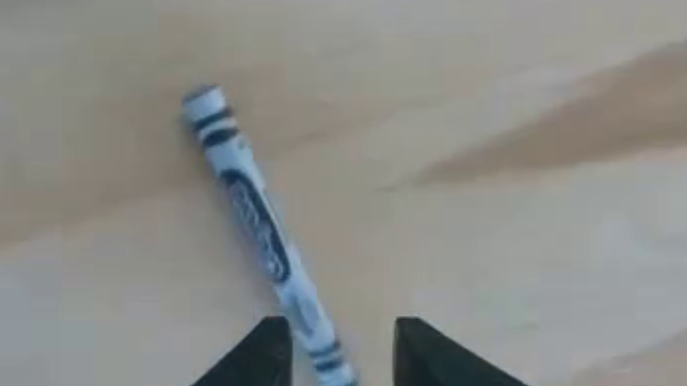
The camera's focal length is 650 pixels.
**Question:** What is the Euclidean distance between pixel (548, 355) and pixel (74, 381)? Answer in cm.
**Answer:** 12.7

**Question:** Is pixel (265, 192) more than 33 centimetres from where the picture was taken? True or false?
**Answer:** False.

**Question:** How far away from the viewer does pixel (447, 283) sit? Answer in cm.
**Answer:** 16.9

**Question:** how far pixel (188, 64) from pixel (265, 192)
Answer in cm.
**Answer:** 3.3

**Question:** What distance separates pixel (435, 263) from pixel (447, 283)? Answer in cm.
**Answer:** 0.7

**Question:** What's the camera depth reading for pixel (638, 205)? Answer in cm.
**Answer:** 18.0

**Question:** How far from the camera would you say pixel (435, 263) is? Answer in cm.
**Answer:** 16.7

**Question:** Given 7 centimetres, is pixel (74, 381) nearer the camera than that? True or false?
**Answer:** False.

